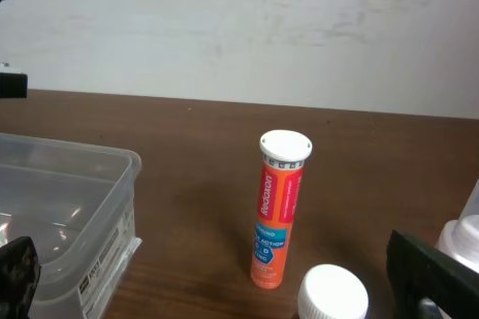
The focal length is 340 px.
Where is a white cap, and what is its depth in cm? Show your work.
Position in the image: (331, 292)
Endpoints: (299, 291), (365, 291)
Apparent size = 365 − 299 = 66 px
Physical size ≈ 3.0 cm
Depth = focal length × physical size / apparent size = 340 × 3.0 / 66 = 15.5 cm
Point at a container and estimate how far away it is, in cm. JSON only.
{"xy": [286, 147], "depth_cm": 22.0}
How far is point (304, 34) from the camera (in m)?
0.539
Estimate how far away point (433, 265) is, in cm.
6.9
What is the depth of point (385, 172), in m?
0.425
